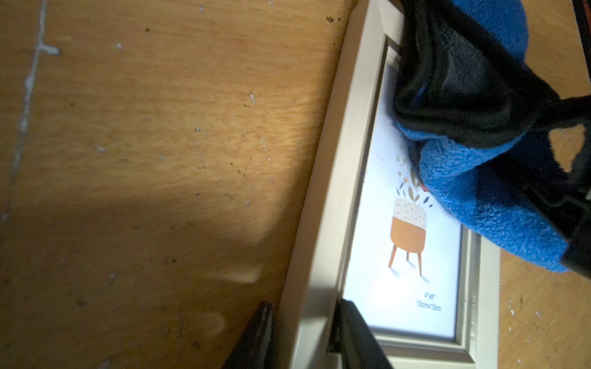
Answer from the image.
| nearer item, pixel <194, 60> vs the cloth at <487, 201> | pixel <194, 60> |
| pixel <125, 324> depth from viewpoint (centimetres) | 8 |
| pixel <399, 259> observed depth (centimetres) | 12 |
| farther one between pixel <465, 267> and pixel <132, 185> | pixel <465, 267> |
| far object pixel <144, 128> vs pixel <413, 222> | pixel <413, 222> |
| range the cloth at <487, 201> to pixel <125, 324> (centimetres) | 17 |
